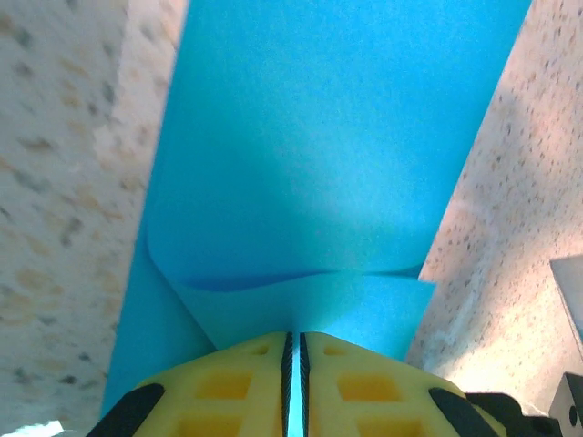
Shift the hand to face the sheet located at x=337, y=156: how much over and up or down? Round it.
Right 1 cm, up 5 cm.

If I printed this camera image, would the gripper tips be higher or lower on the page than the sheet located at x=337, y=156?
Lower.

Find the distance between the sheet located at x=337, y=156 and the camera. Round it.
8 cm.

